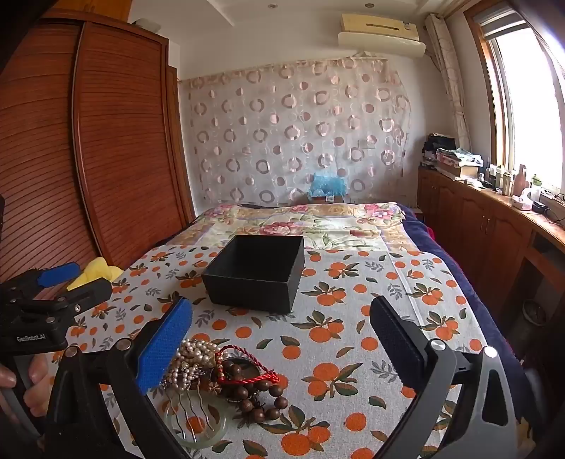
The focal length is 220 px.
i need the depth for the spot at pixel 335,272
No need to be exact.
about 0.4 m
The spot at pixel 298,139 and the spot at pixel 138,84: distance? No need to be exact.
about 1.5 m
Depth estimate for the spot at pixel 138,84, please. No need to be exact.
about 0.8 m
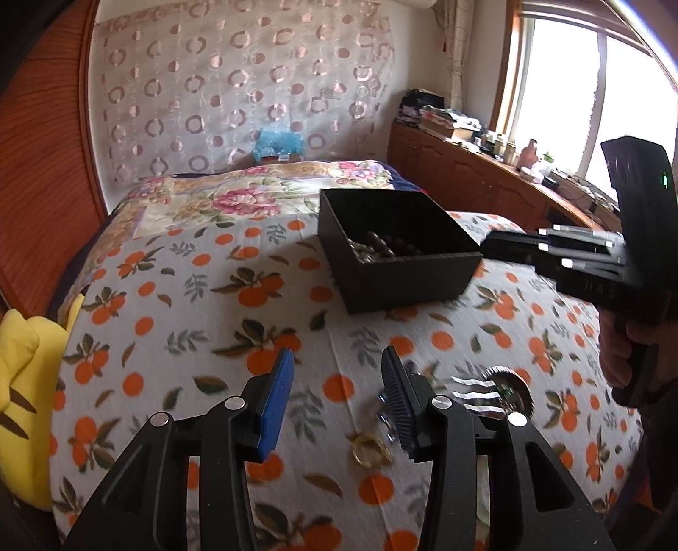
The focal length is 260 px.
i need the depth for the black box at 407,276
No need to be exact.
about 0.2 m
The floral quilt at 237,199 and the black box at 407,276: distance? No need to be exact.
about 1.0 m
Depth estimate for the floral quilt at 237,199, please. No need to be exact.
about 1.0 m
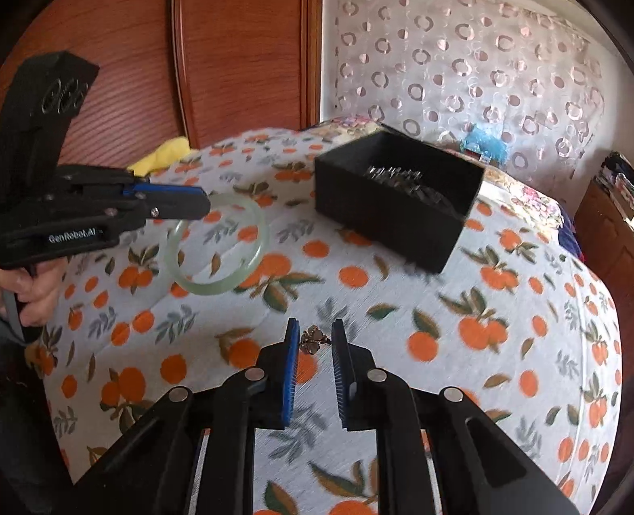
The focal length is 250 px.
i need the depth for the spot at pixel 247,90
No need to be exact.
about 0.9 m
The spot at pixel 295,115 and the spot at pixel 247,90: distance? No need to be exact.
about 0.4 m
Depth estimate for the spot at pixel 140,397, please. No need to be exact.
about 0.1 m
